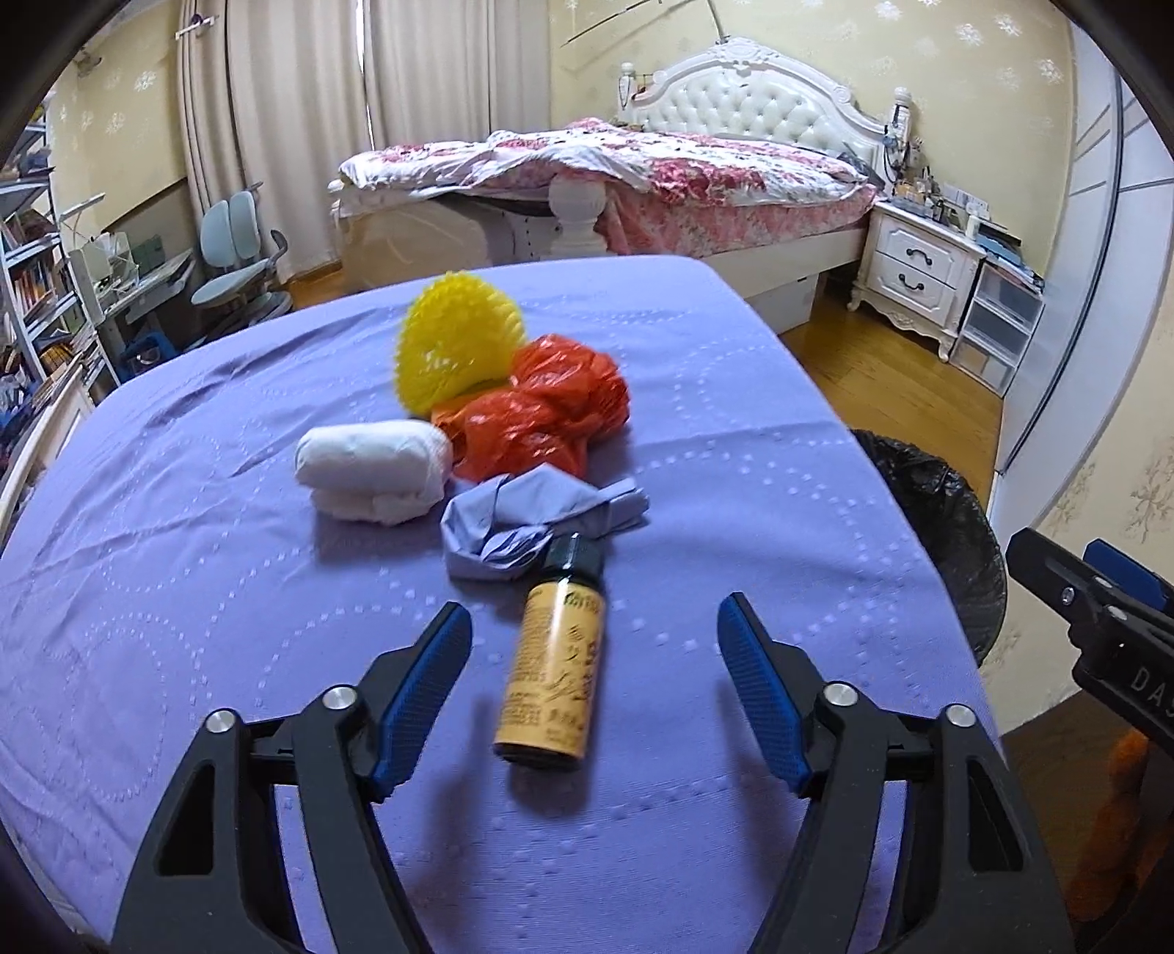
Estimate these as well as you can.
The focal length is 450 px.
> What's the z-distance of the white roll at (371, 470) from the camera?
The white roll at (371, 470) sits about 14.9 cm away.
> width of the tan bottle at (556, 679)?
Just about 2.2 cm.
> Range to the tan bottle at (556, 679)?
It's roughly 10.7 cm from the lens.
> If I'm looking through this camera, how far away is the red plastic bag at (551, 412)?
Approximately 16.2 cm.
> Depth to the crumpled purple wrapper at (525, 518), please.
It's 14.7 cm away.
